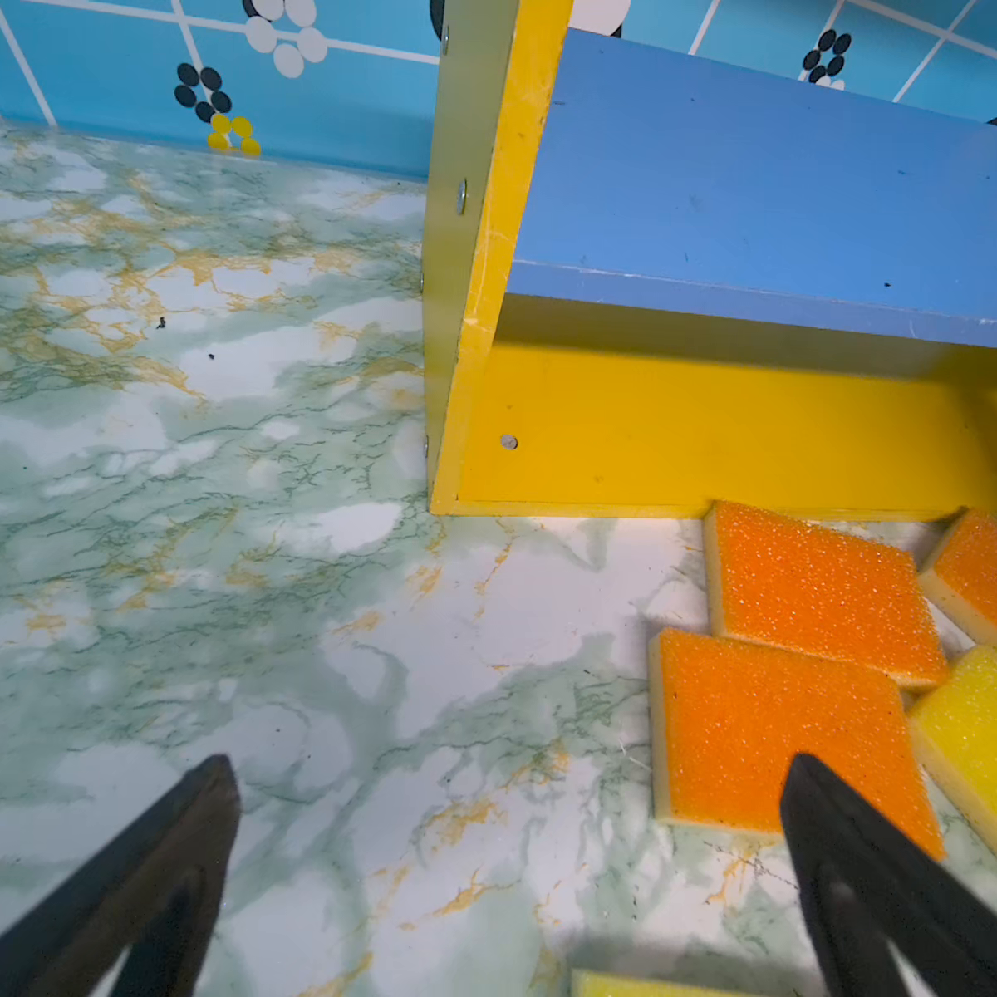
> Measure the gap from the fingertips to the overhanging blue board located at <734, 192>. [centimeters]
23.3 cm
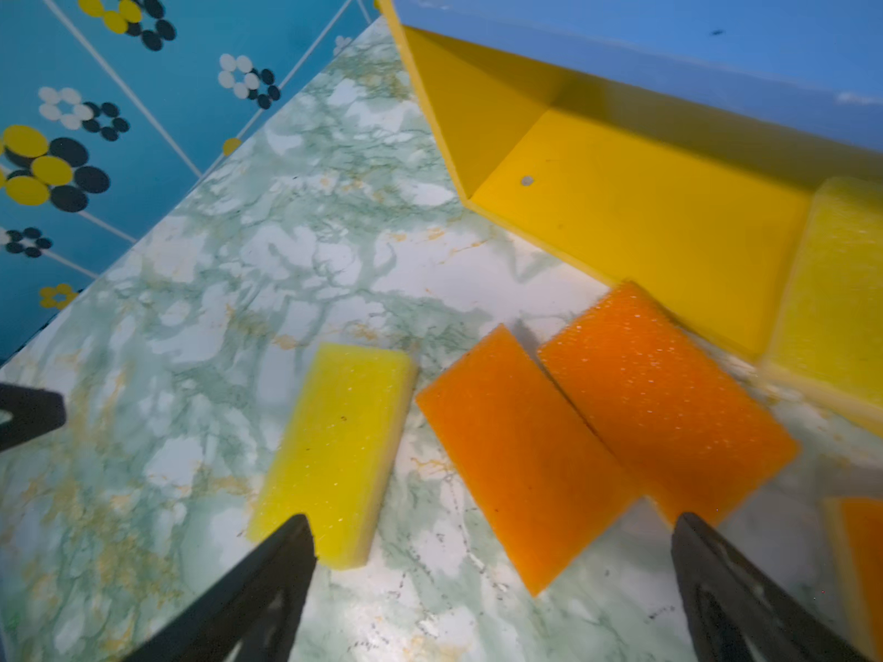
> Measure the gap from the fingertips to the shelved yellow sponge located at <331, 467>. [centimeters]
15.3 cm
